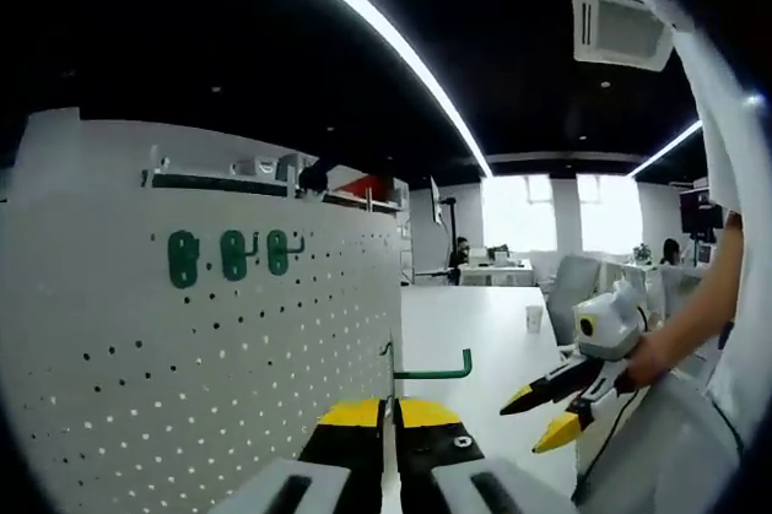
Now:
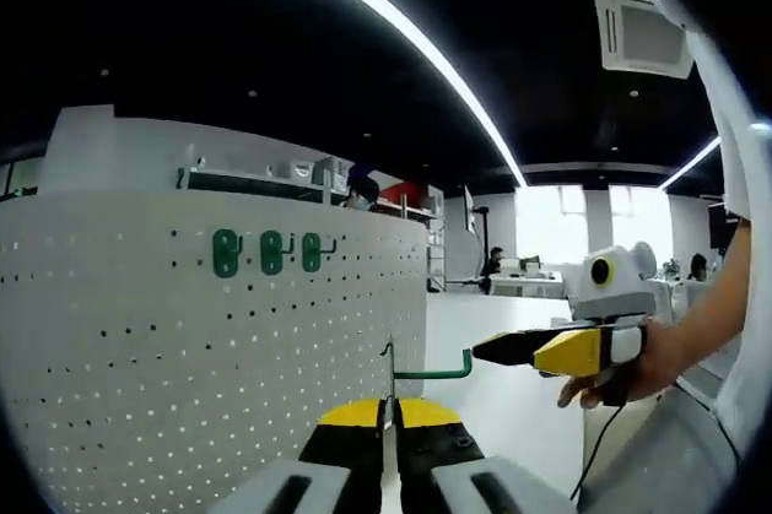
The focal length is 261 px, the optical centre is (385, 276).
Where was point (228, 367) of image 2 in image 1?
[197, 387]
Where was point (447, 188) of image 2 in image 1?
[412, 180]
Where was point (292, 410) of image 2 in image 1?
[271, 426]
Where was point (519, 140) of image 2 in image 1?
[486, 131]
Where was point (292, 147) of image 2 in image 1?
[257, 145]
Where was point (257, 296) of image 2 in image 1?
[221, 305]
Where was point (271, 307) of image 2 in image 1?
[238, 316]
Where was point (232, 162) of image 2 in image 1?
[196, 162]
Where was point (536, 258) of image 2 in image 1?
[504, 246]
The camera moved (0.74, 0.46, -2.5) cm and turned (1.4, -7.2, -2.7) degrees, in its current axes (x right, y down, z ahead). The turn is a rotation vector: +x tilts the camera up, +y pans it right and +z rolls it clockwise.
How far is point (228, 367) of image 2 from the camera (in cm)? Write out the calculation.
Same point in image 1: (197, 387)
Lens distortion: too large to triangulate
Depth ~ 20.8 cm
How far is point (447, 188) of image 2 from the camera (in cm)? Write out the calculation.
Same point in image 1: (412, 180)
Lens distortion: small
With the camera's turn undone = (412, 180) rotated by (-1.4, 7.2, 2.7) degrees = (450, 187)
Disparity in x = 450 - 447 = 3 px, too small to triangulate
Depth ~ 526.6 cm
